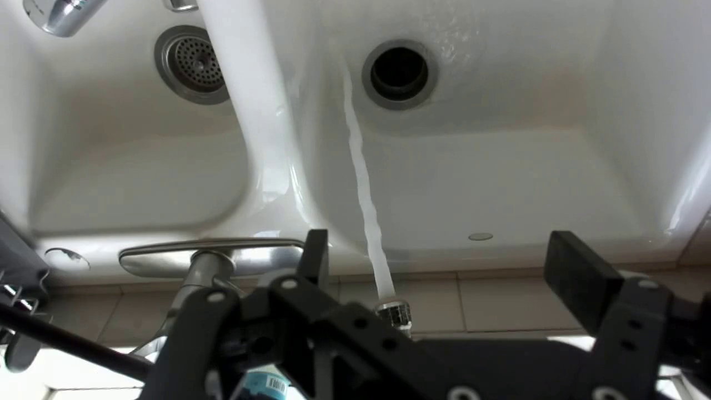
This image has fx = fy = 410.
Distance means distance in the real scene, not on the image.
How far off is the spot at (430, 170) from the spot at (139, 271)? About 422 mm
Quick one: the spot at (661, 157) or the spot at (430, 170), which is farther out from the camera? The spot at (430, 170)
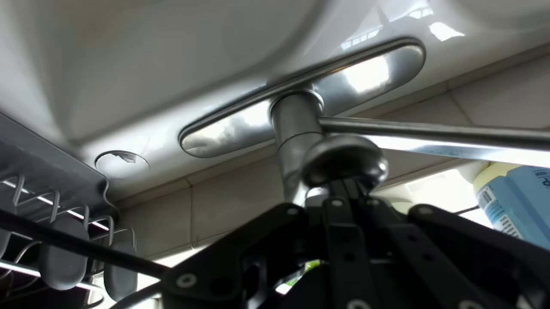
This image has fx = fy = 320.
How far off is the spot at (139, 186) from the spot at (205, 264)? About 320 mm
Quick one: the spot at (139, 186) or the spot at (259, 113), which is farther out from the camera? The spot at (139, 186)
